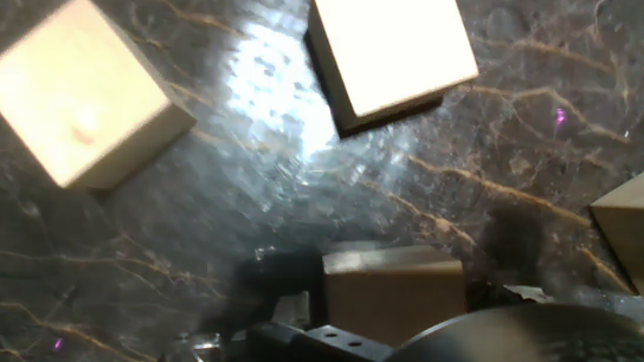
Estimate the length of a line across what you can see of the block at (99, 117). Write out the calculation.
Actual span ≈ 6.3 cm
Endpoints: (29, 31), (137, 165)
Apparent span = √((137 − 29)² + (165 − 31)²) = 172 px
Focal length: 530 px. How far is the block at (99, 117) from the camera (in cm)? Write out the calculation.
Depth = focal length × actual span / apparent span = 530 × 6.3 / 172 = 19.4 cm
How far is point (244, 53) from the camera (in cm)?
23.8
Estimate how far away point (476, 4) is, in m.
0.24
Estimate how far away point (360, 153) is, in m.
0.24
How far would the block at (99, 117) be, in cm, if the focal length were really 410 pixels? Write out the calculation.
Depth = focal length × actual span / apparent span = 410 × 6.3 / 172 = 15.0 cm
